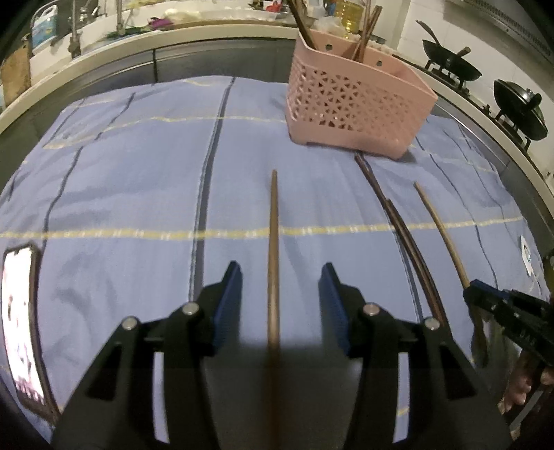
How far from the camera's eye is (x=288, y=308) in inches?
4.84

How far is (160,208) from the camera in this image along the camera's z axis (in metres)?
0.144

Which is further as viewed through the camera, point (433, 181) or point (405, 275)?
point (433, 181)

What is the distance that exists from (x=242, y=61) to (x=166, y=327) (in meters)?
0.672

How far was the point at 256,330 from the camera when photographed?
0.112 meters

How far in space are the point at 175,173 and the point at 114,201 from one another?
6.0 cm

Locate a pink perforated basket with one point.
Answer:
[356,103]

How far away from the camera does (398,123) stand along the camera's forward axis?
20.0 centimetres

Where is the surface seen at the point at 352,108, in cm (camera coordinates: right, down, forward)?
(7.2, -11.2, 18.7)

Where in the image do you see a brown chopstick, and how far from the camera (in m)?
(273, 242), 0.147 m

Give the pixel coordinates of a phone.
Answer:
(20,322)

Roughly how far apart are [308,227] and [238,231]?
5.2cm

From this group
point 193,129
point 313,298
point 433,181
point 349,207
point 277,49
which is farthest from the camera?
point 277,49

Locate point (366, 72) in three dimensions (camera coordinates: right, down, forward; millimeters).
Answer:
(79, -135, 152)

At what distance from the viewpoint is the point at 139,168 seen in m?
0.161

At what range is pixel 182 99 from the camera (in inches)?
9.84

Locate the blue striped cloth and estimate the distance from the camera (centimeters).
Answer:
(138, 172), 15.8 centimeters

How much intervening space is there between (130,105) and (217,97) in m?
0.142

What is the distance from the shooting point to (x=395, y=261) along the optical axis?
0.518 ft

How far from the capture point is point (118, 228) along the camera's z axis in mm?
127

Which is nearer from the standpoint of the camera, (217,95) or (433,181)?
(433,181)
